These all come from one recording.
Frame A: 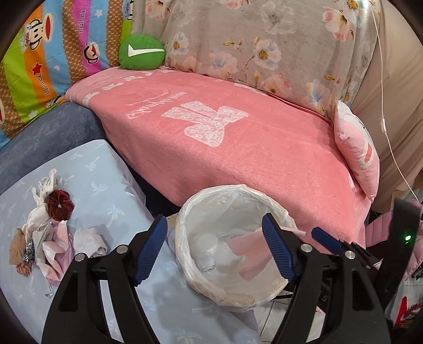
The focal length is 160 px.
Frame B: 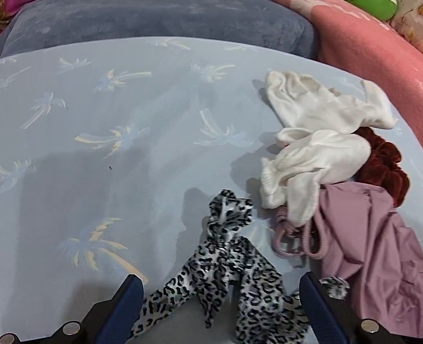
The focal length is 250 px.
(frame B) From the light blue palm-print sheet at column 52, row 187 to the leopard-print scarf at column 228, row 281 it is 0.129 metres.
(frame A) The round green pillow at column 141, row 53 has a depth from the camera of 0.802 metres.
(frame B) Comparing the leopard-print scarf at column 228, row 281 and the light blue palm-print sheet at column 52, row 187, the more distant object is the light blue palm-print sheet.
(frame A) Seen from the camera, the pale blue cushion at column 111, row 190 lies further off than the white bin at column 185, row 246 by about 0.063 metres.
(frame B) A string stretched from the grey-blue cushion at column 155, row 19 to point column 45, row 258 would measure 0.414 metres.
